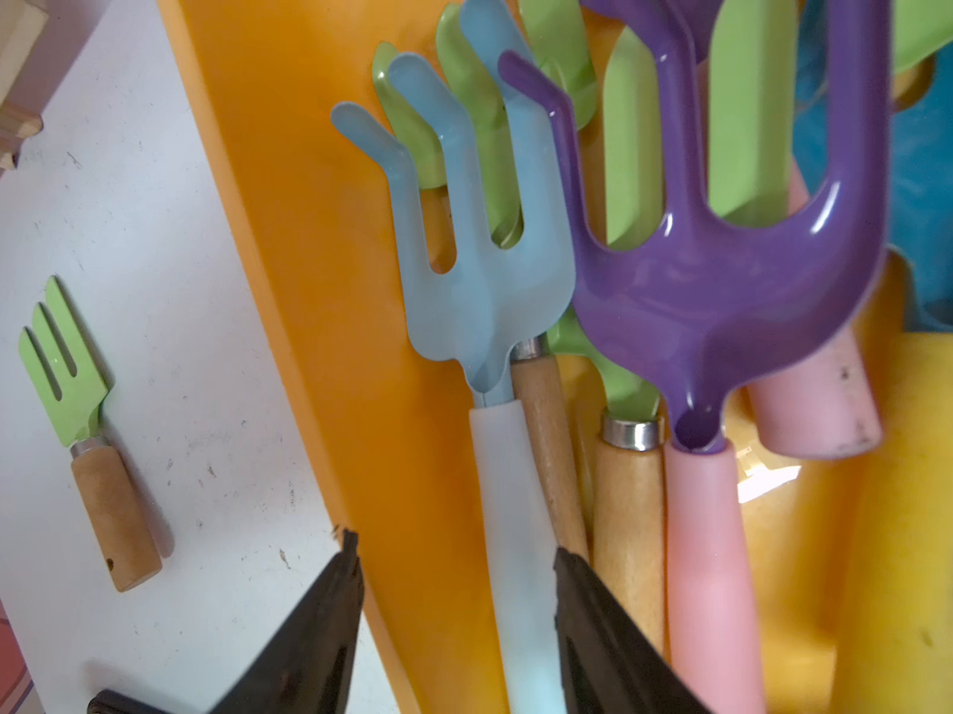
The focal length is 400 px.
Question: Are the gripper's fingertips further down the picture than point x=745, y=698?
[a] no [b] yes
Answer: a

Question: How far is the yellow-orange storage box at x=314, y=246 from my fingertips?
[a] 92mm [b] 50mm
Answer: a

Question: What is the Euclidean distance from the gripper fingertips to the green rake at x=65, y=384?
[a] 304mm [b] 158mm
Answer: a

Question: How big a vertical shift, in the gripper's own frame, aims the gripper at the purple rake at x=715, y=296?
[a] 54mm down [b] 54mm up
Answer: b

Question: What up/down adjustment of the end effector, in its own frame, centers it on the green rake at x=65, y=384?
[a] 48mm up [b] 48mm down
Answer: b

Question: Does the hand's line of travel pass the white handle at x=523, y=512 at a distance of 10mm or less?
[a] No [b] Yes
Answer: a

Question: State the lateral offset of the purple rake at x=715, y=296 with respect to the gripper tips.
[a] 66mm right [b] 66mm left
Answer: a

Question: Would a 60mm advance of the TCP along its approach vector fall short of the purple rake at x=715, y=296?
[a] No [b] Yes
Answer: a

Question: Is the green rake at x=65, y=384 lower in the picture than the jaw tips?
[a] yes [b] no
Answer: b

